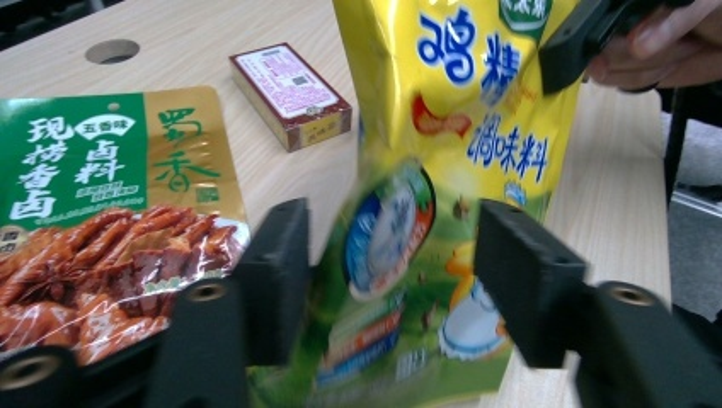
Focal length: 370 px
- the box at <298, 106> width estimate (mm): 62
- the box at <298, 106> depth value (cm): 29.4
